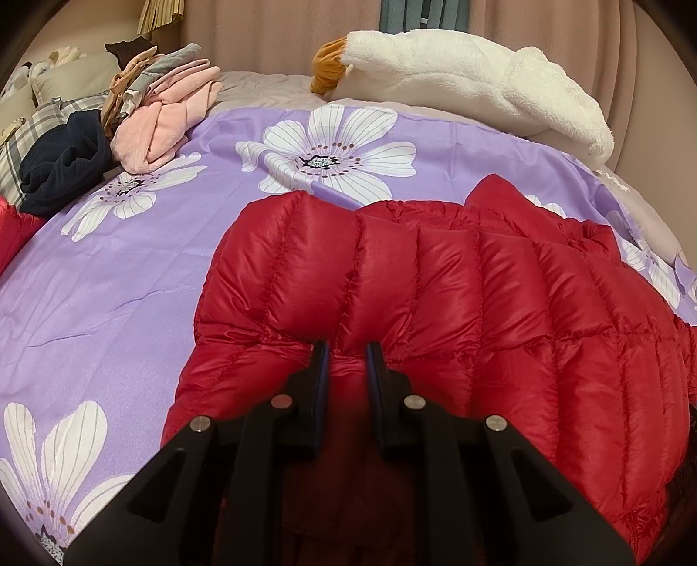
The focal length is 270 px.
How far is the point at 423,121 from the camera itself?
1.016ft

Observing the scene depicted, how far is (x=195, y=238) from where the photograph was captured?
0.199 metres

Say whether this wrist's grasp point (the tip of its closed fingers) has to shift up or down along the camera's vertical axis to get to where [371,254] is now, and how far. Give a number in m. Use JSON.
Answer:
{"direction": "up", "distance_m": 0.048}

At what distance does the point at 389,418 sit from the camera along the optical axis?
0.072 metres

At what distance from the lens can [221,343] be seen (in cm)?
10.9

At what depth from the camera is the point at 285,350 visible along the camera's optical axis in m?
0.111

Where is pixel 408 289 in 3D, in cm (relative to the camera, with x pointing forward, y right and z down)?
(11.8, 2.6, 0.2)

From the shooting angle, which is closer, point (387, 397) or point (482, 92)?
point (387, 397)

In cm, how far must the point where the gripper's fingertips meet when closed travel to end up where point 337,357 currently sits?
1.8

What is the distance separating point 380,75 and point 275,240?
42.2cm

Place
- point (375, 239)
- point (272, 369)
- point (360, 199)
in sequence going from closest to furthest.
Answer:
point (272, 369) < point (375, 239) < point (360, 199)

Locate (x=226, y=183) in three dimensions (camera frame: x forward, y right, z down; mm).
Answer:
(275, -144, -120)

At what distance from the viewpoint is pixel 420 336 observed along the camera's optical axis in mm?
112

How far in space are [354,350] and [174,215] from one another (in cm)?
23.5

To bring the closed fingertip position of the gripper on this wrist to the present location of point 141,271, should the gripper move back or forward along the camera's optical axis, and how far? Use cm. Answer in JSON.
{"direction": "forward", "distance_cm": 3.8}

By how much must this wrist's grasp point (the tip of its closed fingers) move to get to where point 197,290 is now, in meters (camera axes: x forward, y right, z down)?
(0.028, -0.101, -0.031)

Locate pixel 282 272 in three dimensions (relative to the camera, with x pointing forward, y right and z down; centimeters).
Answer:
(11.5, -2.9, -0.6)

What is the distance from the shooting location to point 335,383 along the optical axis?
0.102 meters

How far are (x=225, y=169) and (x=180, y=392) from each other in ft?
1.012

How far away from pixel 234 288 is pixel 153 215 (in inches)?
8.40

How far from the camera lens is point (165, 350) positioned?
0.408 feet

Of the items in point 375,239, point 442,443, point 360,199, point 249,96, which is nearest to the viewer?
point 442,443

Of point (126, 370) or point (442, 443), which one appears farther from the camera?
point (126, 370)

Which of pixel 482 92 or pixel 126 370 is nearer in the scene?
pixel 126 370

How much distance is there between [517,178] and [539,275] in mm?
257

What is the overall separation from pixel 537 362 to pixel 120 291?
27.1 centimetres

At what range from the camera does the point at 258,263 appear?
4.54 inches
